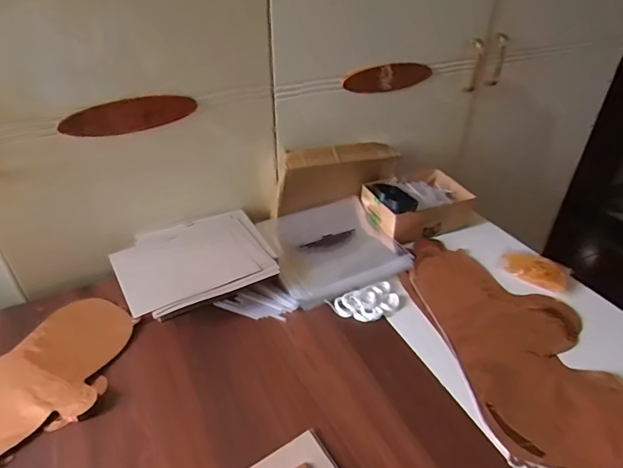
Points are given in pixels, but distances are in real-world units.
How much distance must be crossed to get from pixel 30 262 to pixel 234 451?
57.4 centimetres

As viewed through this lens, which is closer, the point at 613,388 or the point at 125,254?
the point at 613,388

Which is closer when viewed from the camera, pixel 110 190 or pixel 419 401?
pixel 419 401

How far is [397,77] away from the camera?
795 millimetres

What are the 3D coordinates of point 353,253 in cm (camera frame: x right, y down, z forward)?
(7.5, 3.5, 76.3)

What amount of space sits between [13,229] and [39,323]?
0.760 feet

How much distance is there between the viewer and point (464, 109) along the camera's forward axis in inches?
37.33

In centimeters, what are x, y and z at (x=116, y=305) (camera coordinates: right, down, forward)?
(-30.1, 11.0, 66.0)

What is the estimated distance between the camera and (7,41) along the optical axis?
106.9 centimetres

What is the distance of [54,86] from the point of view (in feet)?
3.861

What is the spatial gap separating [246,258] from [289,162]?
191 mm

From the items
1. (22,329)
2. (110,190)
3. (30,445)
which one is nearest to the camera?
(30,445)

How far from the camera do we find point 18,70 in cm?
110.7

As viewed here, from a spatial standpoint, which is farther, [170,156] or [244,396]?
[170,156]

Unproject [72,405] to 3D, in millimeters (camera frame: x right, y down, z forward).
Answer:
(-292, 210, 523)

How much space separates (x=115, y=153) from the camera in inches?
34.16

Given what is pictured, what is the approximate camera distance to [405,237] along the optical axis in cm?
78.3

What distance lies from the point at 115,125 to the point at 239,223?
0.838ft

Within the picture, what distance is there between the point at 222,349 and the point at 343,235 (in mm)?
308

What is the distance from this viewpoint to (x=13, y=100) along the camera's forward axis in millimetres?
1119

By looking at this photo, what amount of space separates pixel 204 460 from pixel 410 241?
0.499 meters

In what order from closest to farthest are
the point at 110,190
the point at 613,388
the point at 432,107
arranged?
the point at 613,388, the point at 110,190, the point at 432,107

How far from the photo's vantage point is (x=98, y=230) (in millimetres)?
875
